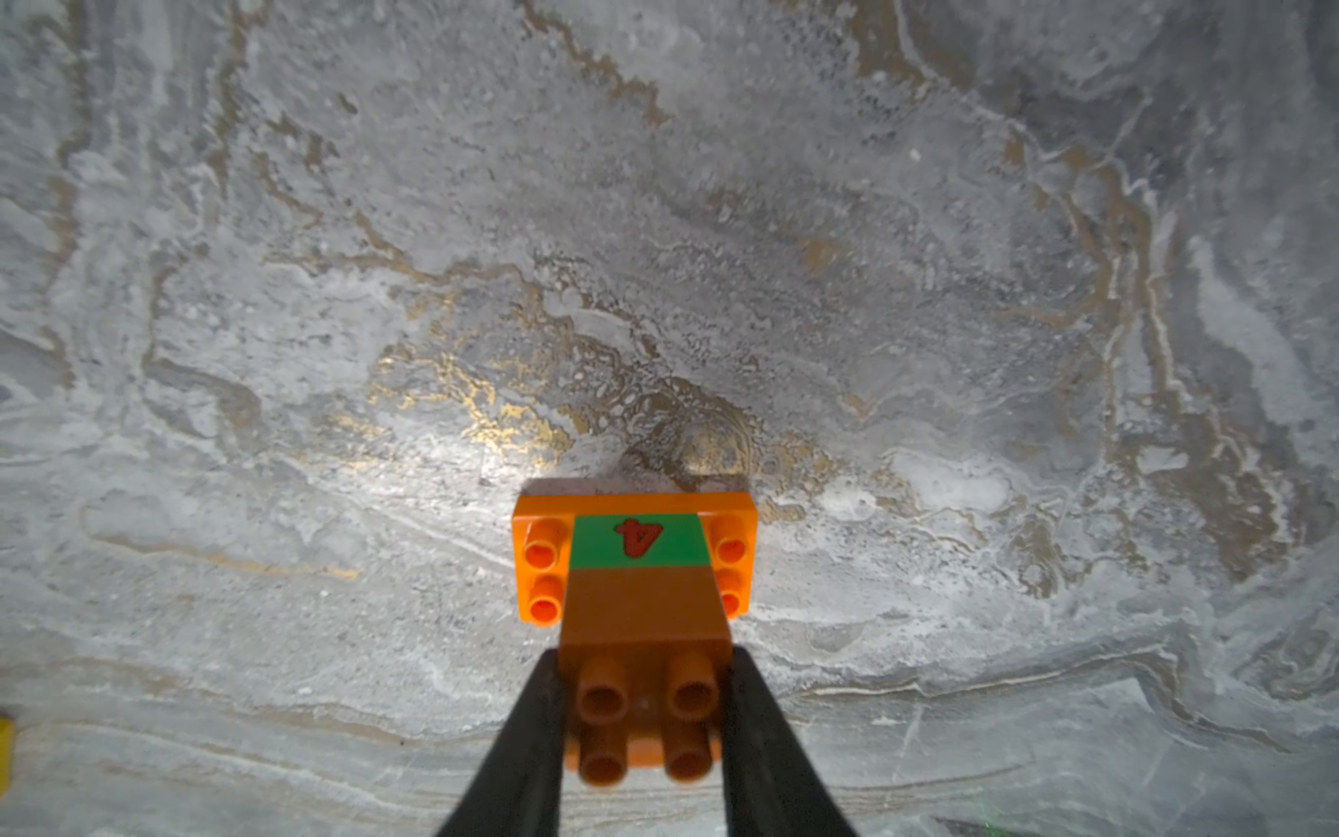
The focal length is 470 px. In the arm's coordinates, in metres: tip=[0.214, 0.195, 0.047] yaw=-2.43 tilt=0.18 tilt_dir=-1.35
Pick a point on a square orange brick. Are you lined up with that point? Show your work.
Square orange brick: at (641, 631)
Going straight down, the gripper lands at: (652, 677)
Gap right in the picture ≈ -0.003 m
Gap up in the picture ≈ 0.017 m
Picture right, in the arm's axes = (cos(yaw), sin(yaw)) = (cos(-2.43), sin(-2.43)) = (-0.757, -0.653)
Picture up, in the arm's axes = (-sin(yaw), cos(yaw)) = (0.653, -0.757)
Move = gap right × picture right + gap up × picture up = -0.003 × (-0.757, -0.653) + 0.017 × (0.653, -0.757) = (0.013, -0.011) m
New position = tip + move = (0.214, 0.195) + (0.013, -0.011) = (0.227, 0.184) m
Distance to move = √(0.013² + (-0.011)²) = 0.017 m
Lined up (within 0.02 m)? 0.017 < 0.02, so yes
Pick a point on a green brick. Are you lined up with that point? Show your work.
Green brick: at (637, 539)
Going straight down, the gripper lands at: (652, 677)
Gap right in the picture ≈ -0.002 m
Gap up in the picture ≈ 0.019 m
Picture right, in the arm's axes = (cos(yaw), sin(yaw)) = (cos(-2.43), sin(-2.43)) = (-0.757, -0.653)
Picture up, in the arm's axes = (-sin(yaw), cos(yaw)) = (0.653, -0.757)
Move = gap right × picture right + gap up × picture up = -0.002 × (-0.757, -0.653) + 0.019 × (0.653, -0.757) = (0.014, -0.013) m
New position = tip + move = (0.214, 0.195) + (0.014, -0.013) = (0.228, 0.182) m
Distance to move = √(0.014² + (-0.013)²) = 0.019 m
Lined up (within 0.02 m)? 0.019 < 0.02, so yes
